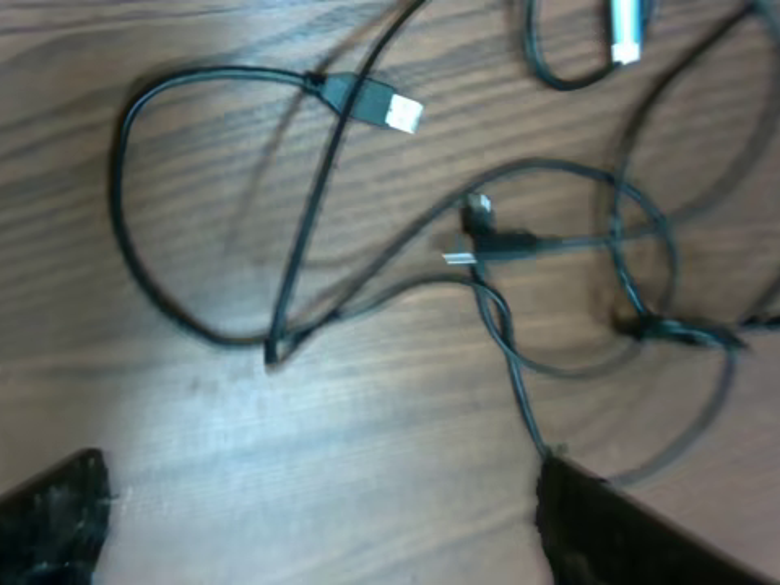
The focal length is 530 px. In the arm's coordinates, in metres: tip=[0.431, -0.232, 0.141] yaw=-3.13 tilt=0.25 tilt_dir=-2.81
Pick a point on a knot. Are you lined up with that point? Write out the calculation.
Knot: pixel (688, 332)
Where the gripper would land: (248, 249)
Offset right in the image: about 0.236 m
Offset up in the image: about -0.058 m
Image right, in the arm's axes = (cos(yaw), sin(yaw)) = (cos(-3.13), sin(-3.13)) = (-1.000, -0.012)
Image up, in the arm's axes = (-sin(yaw), cos(yaw)) = (0.012, -1.000)
Move = offset right * image right + offset up * image up = 0.236 * (-1.000, -0.012) + (-0.058) * (0.012, -1.000) = (-0.237, 0.055) m
Goal = tip + move = (0.431, -0.232) + (-0.237, 0.055) = (0.194, -0.177) m
Length of the move = sqrt((-0.237)^2 + 0.055^2) = 0.243 m
Lined up (within 0.02 m)? 0.243 >= 0.02, so no
